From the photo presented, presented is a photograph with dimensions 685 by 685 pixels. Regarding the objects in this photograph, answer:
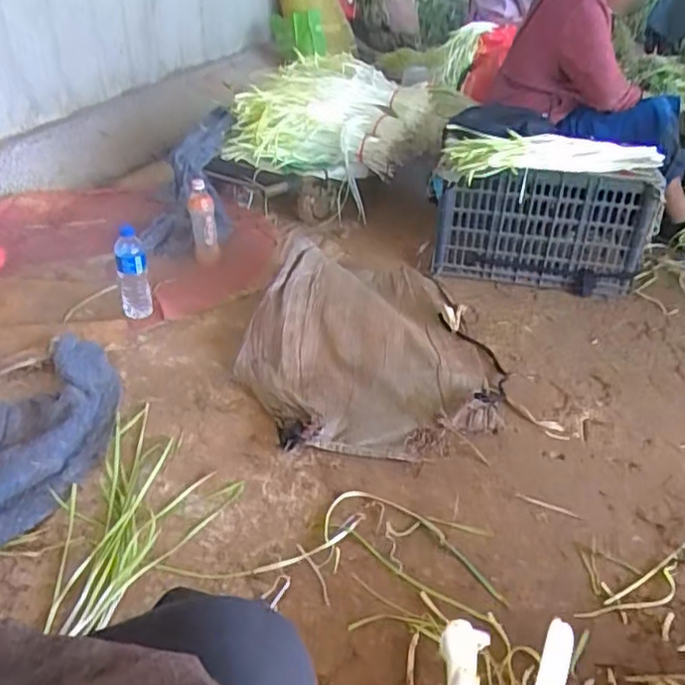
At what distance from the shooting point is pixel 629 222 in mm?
1539

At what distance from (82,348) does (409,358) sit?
66.9 centimetres

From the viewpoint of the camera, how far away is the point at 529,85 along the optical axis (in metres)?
1.84

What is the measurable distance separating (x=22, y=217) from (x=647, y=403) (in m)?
1.74

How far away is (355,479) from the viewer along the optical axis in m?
1.01

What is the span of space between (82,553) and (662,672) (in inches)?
30.39

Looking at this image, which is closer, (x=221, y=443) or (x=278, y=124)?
(x=221, y=443)

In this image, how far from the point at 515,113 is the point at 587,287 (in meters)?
0.54

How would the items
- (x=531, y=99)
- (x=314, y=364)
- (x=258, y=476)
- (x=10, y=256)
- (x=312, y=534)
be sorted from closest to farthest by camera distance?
(x=312, y=534)
(x=258, y=476)
(x=314, y=364)
(x=10, y=256)
(x=531, y=99)

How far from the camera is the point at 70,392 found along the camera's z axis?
44.88 inches

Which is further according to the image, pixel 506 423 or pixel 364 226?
pixel 364 226

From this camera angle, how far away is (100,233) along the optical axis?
5.866 ft

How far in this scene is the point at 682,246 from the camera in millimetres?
1824

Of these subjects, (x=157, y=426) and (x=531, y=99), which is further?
(x=531, y=99)

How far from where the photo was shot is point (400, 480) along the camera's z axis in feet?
3.32

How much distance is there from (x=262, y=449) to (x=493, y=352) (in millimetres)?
560

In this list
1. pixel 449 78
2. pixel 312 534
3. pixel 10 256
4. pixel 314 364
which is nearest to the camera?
pixel 312 534

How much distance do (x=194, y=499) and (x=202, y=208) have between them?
2.925 feet

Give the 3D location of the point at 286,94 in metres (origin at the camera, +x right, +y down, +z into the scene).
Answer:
(-0.160, -0.706, 1.766)

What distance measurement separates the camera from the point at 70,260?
1.69 metres

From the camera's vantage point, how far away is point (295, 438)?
3.519ft

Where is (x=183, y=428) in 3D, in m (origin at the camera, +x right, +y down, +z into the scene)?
(-0.285, 0.154, 1.109)

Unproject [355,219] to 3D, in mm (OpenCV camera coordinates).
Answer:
(43, -396, 2003)
